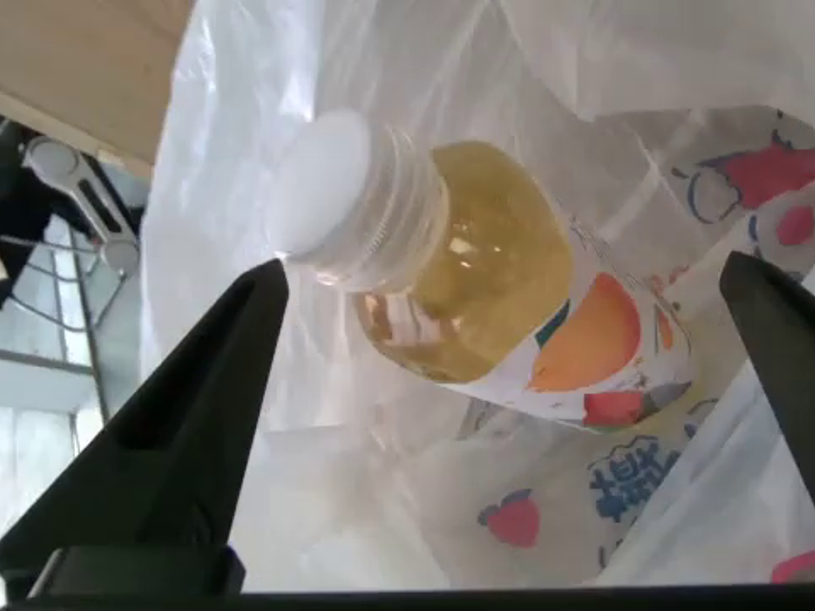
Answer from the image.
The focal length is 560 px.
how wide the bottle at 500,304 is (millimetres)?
58 millimetres
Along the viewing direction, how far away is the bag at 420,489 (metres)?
0.275 metres
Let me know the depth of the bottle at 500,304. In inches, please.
5.4 inches
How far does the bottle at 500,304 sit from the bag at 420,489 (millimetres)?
167 millimetres
